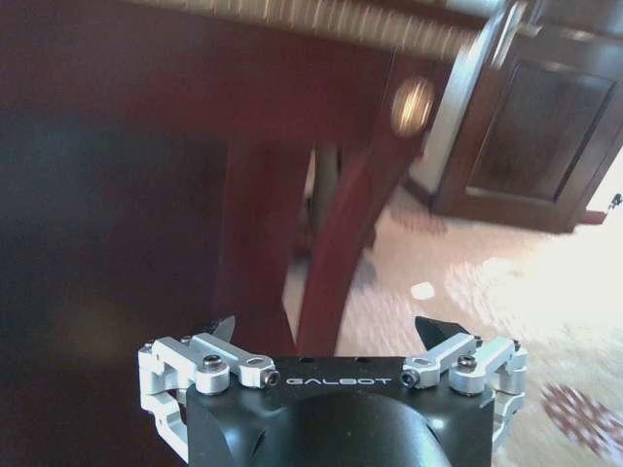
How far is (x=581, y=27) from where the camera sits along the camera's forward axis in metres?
1.505

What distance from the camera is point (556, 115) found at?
1665 millimetres
